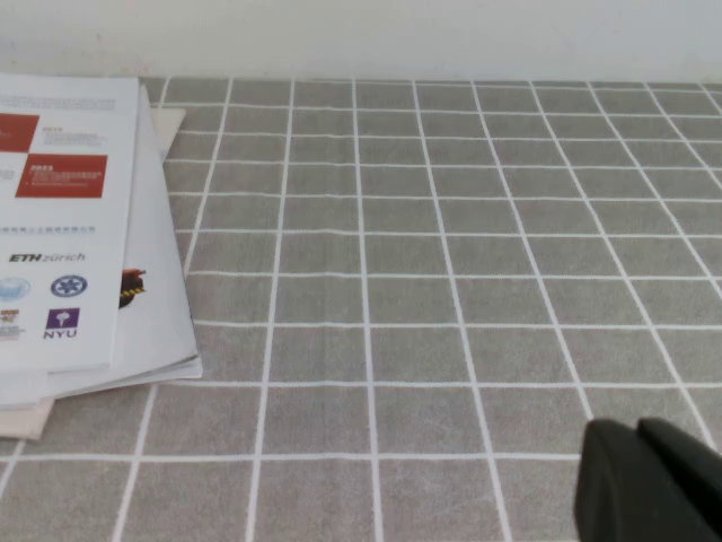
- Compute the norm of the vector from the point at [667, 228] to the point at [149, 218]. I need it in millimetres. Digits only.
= 321
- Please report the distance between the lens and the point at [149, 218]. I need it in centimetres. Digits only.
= 40.2
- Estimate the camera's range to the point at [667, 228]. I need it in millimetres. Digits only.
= 439
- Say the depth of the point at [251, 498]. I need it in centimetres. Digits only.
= 28.3
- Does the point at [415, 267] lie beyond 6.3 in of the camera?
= Yes.
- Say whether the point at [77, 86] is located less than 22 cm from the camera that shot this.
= No.
